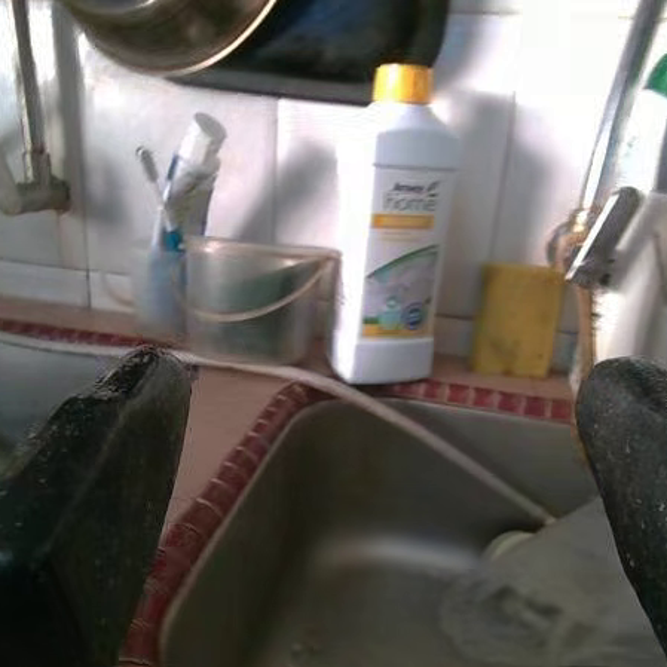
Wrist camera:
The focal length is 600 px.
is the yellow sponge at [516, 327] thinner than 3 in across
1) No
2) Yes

2)

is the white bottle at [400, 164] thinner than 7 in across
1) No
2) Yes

2)

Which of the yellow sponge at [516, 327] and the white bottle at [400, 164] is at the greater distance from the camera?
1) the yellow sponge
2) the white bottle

1)

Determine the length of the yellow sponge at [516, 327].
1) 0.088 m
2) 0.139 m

1)

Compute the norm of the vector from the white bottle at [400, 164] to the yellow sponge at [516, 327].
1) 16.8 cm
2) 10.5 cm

1)

